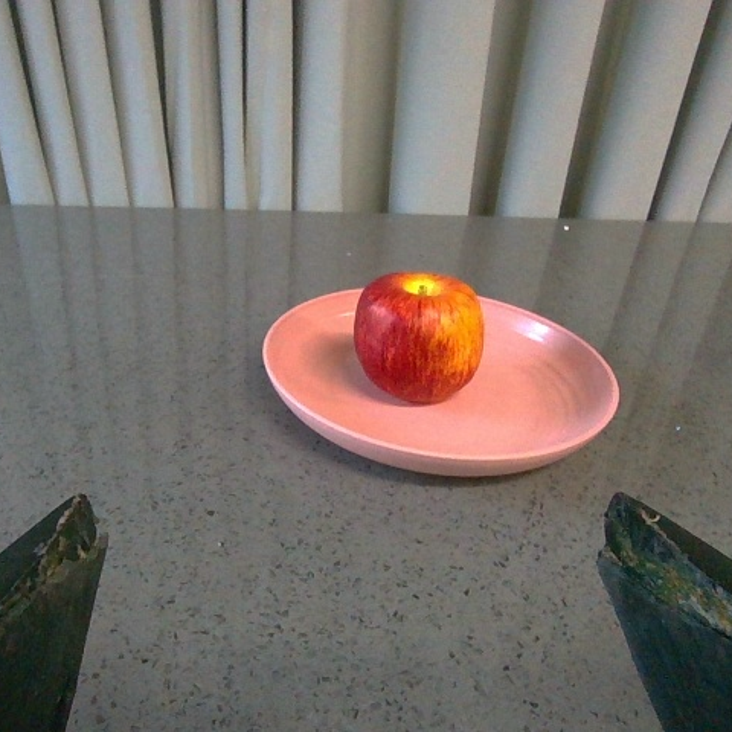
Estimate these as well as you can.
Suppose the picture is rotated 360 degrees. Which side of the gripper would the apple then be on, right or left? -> Right.
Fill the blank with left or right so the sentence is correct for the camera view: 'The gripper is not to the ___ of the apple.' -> Right.
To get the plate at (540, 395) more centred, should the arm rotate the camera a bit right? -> Yes.
